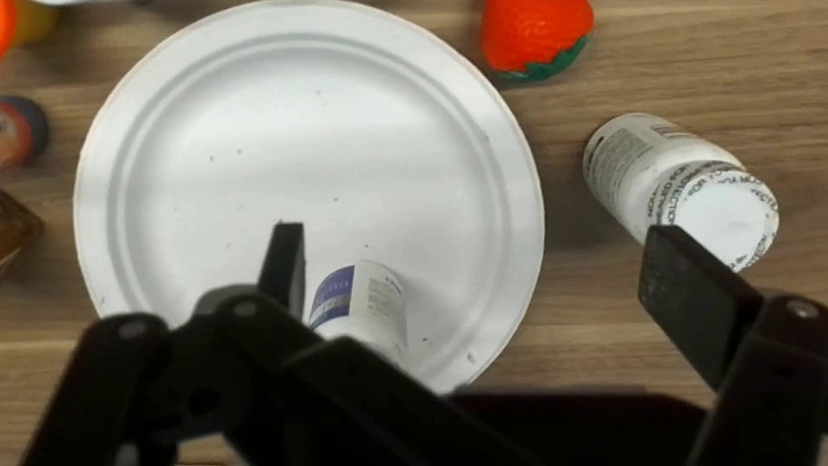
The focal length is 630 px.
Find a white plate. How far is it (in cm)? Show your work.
Pixel: (302, 113)
Opposite edges: (91, 128), (544, 230)
Apparent size = √((544 − 91)² + (230 − 128)²) = 464 px
True size ≈ 21.1 cm
Distance from the camera = focal length × true size / apparent size = 630 × 21.1 / 464 = 28.6 cm
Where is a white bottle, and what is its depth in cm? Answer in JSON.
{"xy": [666, 178], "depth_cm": 22.5}
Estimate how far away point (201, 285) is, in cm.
32.5
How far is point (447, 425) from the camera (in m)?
0.078
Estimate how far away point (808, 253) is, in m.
0.307
